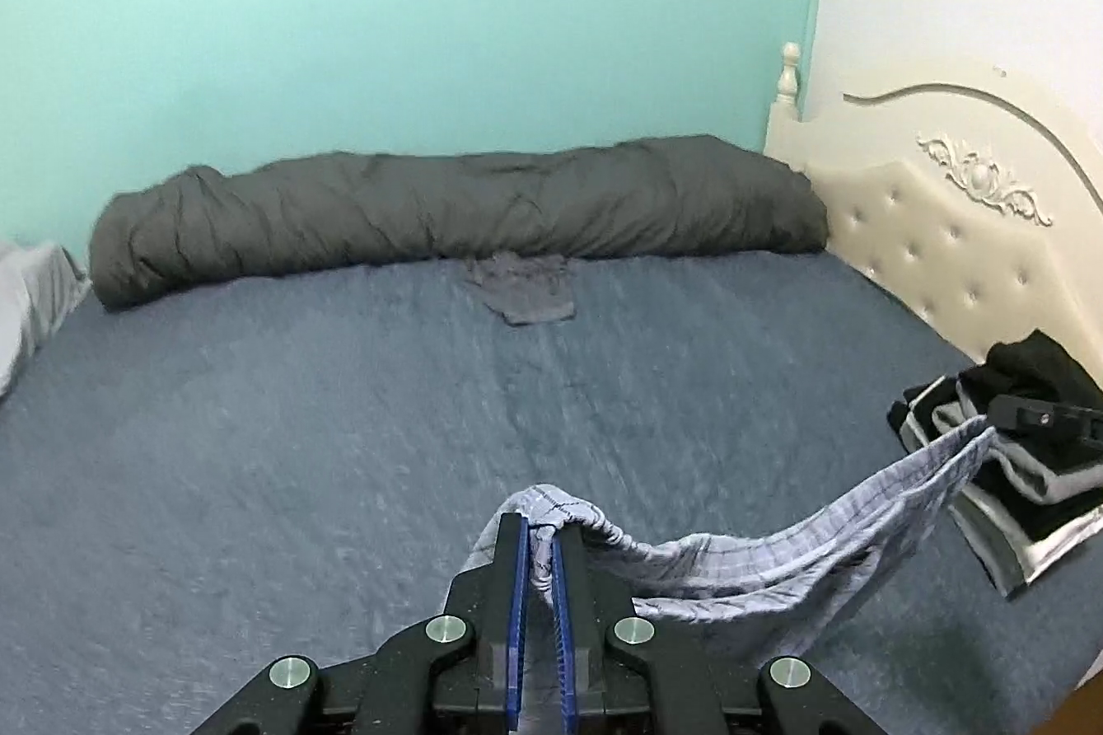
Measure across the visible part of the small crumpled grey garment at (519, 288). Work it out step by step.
Actual size ~ 18.4 cm
Edge pixels: (474, 294), (569, 283)
Size in the image = sqrt((569 - 474)**2 + (294 - 283)**2) = 96 px
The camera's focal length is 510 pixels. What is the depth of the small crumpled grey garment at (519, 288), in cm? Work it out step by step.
Depth = focal length * actual size / size in the image = 510 * 18.4 / 96 = 97.8 cm
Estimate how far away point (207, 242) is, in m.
0.83
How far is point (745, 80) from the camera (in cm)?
114.2
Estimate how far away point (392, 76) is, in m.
0.99
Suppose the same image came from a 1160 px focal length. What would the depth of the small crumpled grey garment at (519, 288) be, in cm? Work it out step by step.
Depth = focal length * actual size / size in the image = 1160 * 18.4 / 96 = 222.3 cm
